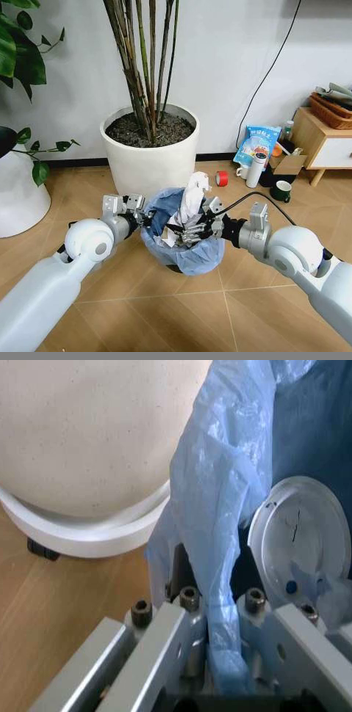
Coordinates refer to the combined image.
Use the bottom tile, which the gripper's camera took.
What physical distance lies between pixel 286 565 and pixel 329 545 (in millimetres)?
39

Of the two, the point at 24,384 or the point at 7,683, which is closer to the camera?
the point at 24,384

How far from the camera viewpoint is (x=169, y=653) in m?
0.073

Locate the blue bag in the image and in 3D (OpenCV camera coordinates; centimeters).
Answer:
(213, 506), at (1.6, -0.9, 10.0)

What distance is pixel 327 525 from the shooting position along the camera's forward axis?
0.613ft

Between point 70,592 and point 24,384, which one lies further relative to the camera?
point 70,592

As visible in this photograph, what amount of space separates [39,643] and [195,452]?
1.405 feet

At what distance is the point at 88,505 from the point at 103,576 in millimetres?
182

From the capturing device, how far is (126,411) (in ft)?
0.772

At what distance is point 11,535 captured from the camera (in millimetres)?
479

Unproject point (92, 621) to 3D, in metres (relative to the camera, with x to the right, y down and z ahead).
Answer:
(-0.153, 0.117, 0.443)

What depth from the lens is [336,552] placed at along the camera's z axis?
187mm

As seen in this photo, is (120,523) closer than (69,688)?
No

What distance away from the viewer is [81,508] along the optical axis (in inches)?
12.87

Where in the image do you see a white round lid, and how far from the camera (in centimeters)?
(299, 540), 18.9 centimeters

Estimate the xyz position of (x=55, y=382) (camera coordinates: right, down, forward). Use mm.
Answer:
(-97, -94, 198)

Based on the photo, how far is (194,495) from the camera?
0.341 feet

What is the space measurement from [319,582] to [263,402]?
0.132 meters

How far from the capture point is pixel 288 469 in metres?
0.190
